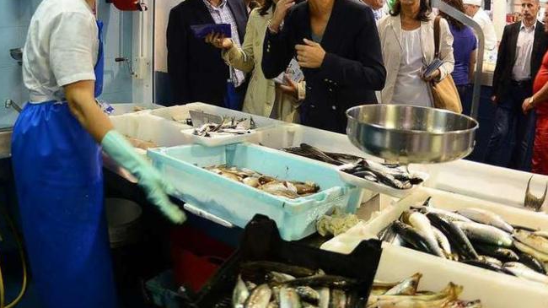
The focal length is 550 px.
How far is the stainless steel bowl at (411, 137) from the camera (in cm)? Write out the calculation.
Opposite edges: (346, 131), (476, 136)
Real size ≈ 38.1 cm
Size in the image = √((476 - 346)² + (136 - 131)²) = 130 px
Depth = focal length · real size / size in the image = 550 · 38.1 / 130 = 161.2 cm
